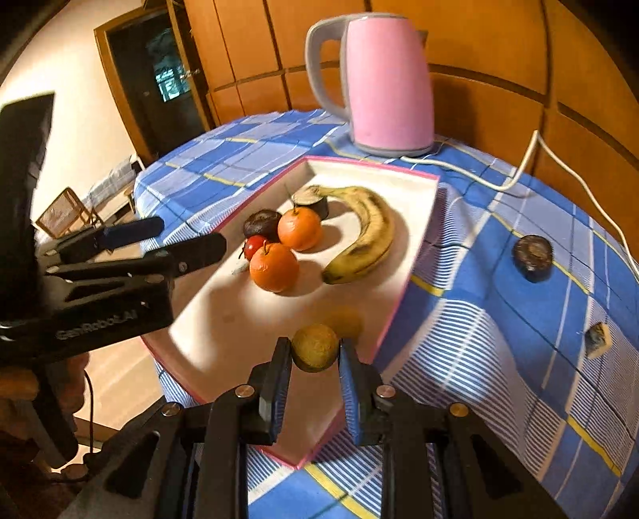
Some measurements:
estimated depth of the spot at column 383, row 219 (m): 0.198
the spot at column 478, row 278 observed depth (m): 0.154
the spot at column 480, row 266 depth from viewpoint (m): 0.163
